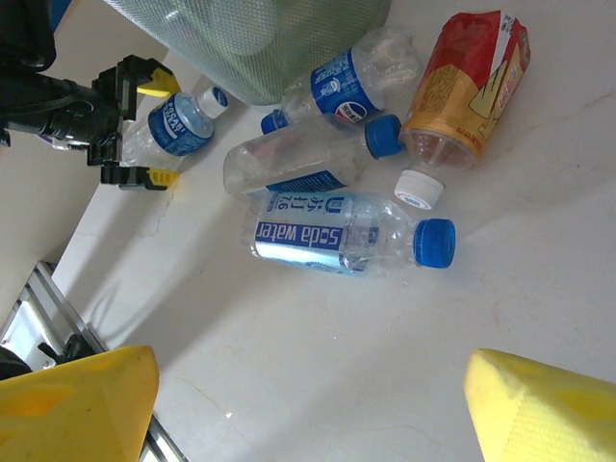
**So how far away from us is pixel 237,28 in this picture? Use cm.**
approximately 30.0 cm

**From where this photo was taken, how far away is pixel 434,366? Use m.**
approximately 0.252 m

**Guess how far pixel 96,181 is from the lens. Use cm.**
approximately 65.5 cm

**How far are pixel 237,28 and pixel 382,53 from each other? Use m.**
approximately 0.117 m

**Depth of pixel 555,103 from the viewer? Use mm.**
approximately 261 mm

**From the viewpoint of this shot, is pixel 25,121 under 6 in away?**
nope

